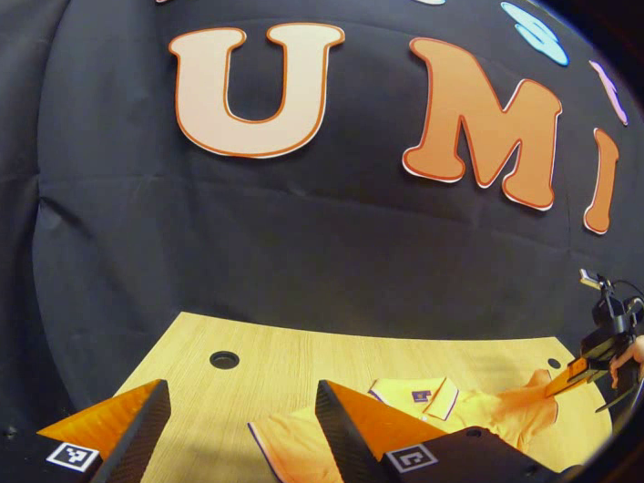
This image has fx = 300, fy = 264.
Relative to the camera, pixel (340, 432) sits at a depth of 4 inches.
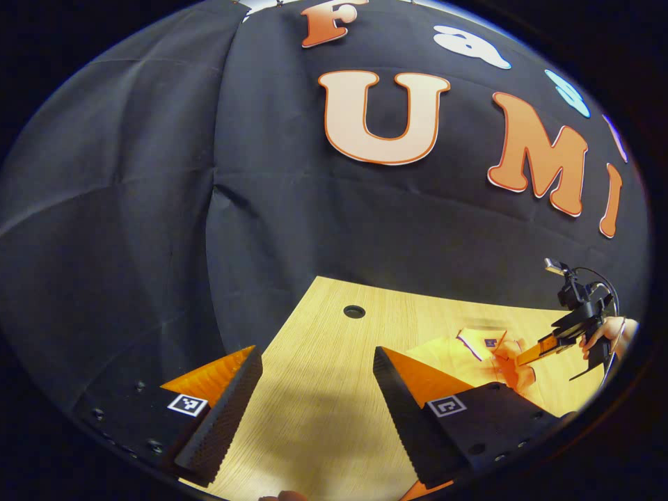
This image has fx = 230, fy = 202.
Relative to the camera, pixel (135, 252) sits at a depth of 14 inches.
